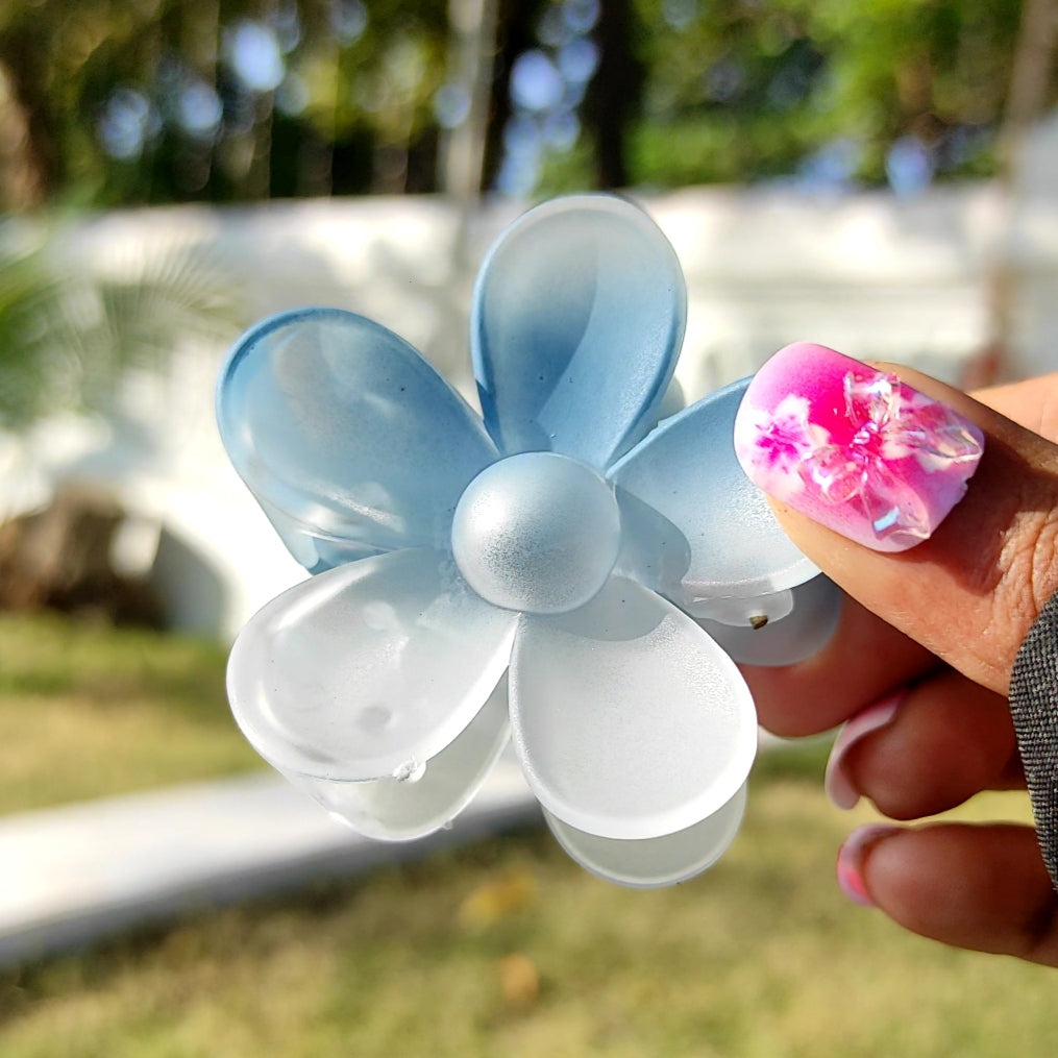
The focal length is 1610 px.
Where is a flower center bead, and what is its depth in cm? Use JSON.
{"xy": [537, 533], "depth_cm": 16.5}
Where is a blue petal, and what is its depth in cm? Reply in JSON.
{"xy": [346, 436], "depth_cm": 17.6}
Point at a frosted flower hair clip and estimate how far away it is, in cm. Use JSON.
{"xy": [514, 561], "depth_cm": 16.7}
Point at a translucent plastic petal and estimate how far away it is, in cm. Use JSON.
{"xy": [367, 667], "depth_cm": 17.2}
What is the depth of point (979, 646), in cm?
16.3
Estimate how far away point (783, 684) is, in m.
0.214
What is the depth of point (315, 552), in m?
0.182
